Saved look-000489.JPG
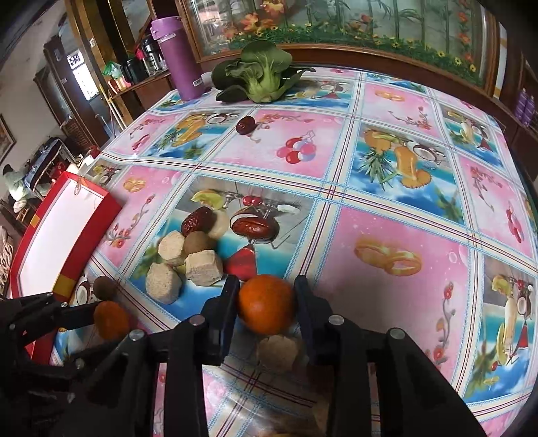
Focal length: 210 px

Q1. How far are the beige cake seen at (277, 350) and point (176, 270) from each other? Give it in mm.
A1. 97 millimetres

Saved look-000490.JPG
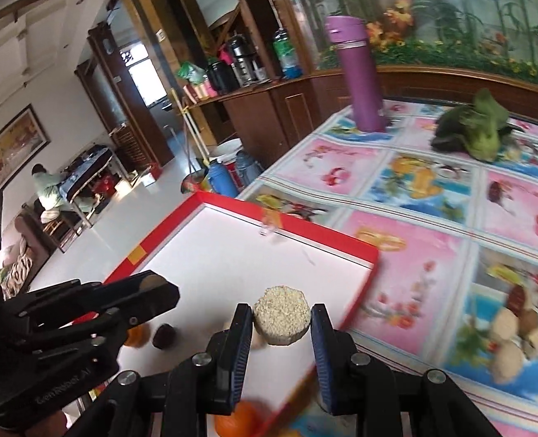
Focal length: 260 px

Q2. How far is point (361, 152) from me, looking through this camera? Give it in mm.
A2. 370 millimetres

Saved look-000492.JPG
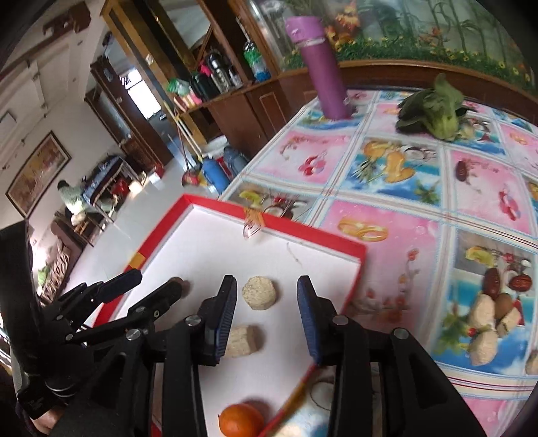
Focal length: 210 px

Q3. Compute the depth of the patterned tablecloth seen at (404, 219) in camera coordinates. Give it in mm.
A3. 176 millimetres

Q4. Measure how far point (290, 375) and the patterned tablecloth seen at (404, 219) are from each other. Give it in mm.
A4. 178 millimetres

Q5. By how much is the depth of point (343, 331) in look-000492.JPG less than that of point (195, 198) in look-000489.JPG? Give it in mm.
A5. 118 millimetres

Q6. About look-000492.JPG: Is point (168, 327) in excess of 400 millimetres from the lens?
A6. No

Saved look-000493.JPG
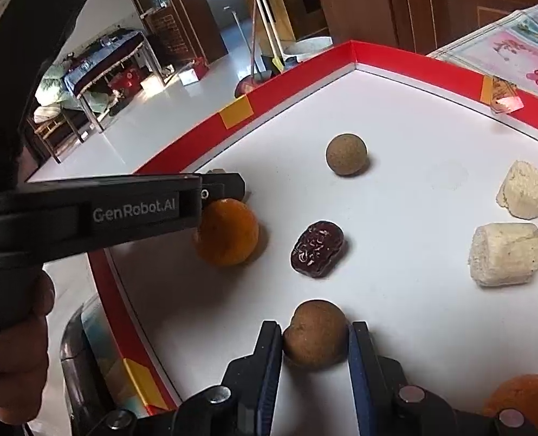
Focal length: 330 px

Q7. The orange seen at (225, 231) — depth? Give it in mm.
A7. 151 millimetres

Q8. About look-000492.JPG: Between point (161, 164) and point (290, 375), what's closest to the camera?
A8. Point (290, 375)

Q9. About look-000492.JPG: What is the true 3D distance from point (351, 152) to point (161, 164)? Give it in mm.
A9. 3549 millimetres

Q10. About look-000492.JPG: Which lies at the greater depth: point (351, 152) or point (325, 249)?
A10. Point (351, 152)

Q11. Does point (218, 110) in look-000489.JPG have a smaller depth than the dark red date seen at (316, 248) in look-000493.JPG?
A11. No

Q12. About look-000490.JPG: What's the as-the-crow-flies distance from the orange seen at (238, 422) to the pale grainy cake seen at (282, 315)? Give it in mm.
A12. 83 millimetres

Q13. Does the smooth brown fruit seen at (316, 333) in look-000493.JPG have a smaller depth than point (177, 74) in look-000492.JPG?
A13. Yes

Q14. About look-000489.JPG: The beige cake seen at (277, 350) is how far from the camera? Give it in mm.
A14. 96 millimetres

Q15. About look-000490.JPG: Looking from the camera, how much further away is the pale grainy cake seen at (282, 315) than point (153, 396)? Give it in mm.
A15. 53 millimetres

